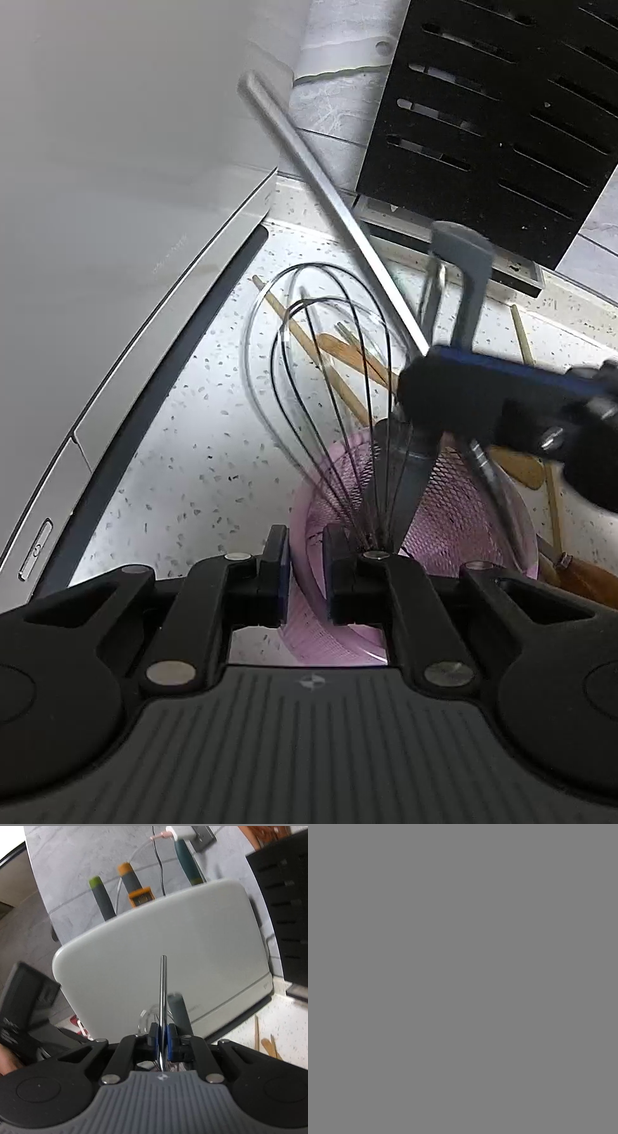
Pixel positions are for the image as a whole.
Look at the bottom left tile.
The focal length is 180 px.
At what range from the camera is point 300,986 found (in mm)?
241

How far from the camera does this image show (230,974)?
0.304 meters

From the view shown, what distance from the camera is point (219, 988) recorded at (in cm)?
30.4

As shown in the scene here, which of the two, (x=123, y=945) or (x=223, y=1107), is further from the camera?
(x=123, y=945)

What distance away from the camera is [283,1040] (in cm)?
22.6

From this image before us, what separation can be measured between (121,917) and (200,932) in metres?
0.128

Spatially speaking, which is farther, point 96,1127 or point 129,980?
point 129,980

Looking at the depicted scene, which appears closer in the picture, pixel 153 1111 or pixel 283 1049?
pixel 153 1111

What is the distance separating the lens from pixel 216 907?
0.273m

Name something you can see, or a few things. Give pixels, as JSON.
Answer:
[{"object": "long thin metal rod", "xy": [163, 992]}]

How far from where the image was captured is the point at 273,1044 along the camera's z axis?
0.228 metres

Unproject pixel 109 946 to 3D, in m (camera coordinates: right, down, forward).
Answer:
(-0.065, -0.049, 0.251)

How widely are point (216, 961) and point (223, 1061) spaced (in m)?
0.243

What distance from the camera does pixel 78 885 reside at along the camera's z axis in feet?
1.145

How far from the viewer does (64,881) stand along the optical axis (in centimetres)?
33.8

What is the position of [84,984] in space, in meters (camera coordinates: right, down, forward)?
(-0.104, 0.006, 0.252)

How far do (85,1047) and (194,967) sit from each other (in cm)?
23.6

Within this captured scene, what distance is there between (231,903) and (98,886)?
0.242 meters
